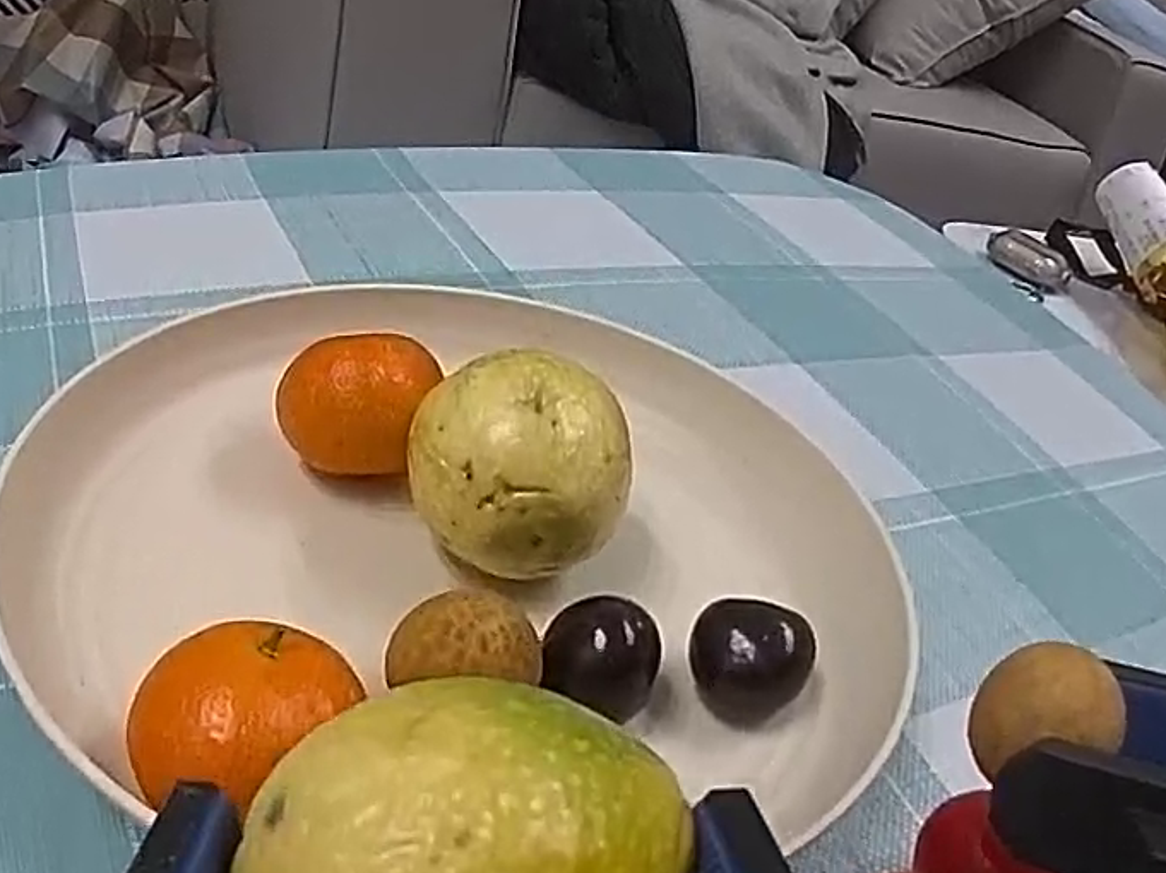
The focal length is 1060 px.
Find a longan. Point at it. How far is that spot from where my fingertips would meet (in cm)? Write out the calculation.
Where the fingertips would meet: at (460, 806), depth ≈ 13.1 cm
Longan: at (464, 639), depth ≈ 18.4 cm
Forward = object depth − fingertip depth = 18.4 − 13.1 = 5.3 cm
Right of the fingertips ≈ 0.1 cm
Down from the fingertips ≈ -1.6 cm
Straight-line distance = √(forward² + right² + down²) = √(5.3² + 0.1² + (-1.6)²) = 5.5 cm
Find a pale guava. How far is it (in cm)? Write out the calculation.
Position in the image: (519, 468)
Edges: (406, 465), (632, 465)
Size in the image = 632 − 406 = 226 px
Physical size ≈ 4.6 cm
Depth = focal length × physical size ÷ size in the image = 1060 × 4.6 ÷ 226 = 21.6 cm
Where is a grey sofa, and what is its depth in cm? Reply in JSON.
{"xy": [375, 4], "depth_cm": 85.8}
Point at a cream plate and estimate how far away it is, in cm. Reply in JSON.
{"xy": [148, 490], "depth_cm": 24.0}
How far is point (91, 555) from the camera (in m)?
0.219
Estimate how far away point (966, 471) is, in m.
0.313
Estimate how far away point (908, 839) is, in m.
0.197
